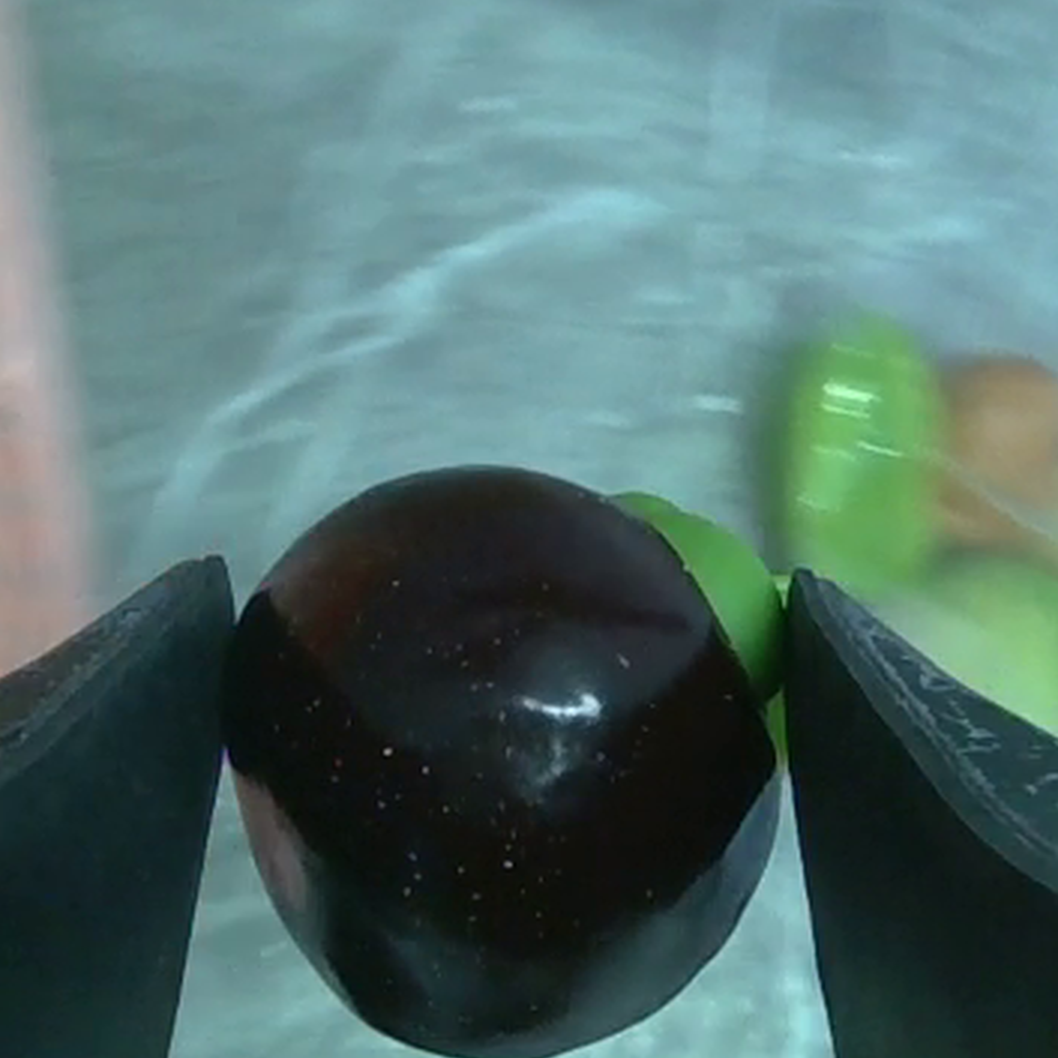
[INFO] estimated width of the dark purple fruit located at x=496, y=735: 5.3 cm
